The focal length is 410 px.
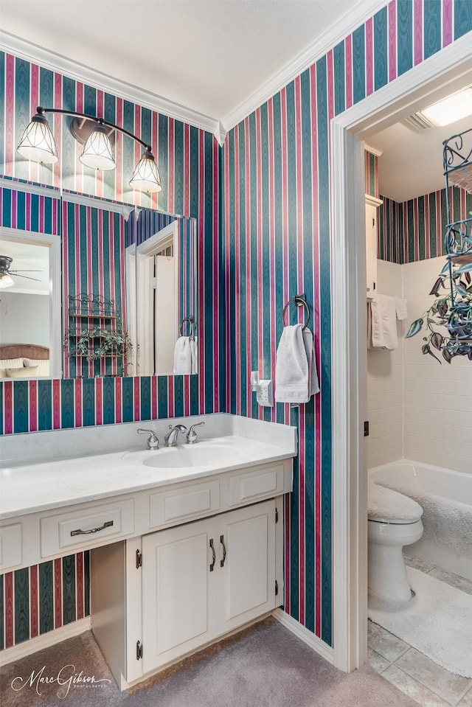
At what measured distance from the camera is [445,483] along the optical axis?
3.03 m

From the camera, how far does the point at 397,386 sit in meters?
3.33

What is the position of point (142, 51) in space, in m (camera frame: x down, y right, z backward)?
(-1.34, -0.41, -1.83)

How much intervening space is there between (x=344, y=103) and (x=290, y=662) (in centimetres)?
232

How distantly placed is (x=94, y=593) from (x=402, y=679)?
132 cm

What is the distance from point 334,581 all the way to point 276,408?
78cm

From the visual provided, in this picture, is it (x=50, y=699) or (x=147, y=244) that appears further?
(x=147, y=244)

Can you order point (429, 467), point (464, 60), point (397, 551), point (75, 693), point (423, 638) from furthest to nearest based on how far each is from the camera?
point (429, 467), point (397, 551), point (423, 638), point (75, 693), point (464, 60)

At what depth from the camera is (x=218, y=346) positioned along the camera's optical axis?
7.80 ft

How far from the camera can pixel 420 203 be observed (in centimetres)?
328

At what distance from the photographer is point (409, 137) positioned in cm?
244

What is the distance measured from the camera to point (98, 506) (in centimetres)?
141

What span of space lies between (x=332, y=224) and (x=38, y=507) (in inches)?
59.2

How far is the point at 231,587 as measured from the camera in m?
1.76

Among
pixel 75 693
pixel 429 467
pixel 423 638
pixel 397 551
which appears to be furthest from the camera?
pixel 429 467

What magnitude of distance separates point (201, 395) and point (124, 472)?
2.53 ft

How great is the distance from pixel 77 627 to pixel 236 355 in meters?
1.50

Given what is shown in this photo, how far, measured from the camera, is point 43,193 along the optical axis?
1815 mm

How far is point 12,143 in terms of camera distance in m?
1.76

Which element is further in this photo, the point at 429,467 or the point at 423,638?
the point at 429,467

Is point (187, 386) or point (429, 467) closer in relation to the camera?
point (187, 386)

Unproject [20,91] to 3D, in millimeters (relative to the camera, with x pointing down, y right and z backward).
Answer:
(-1131, -932, -1777)

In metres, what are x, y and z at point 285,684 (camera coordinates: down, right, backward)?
(1.28, 0.19, -1.59)
